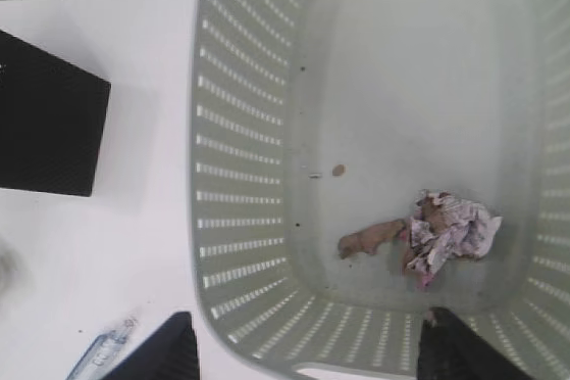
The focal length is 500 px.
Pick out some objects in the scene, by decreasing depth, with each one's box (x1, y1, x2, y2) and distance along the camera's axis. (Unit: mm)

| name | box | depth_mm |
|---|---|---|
| brown debris piece | [338, 220, 407, 259] | 259 |
| crumpled wrapper | [403, 190, 502, 288] | 239 |

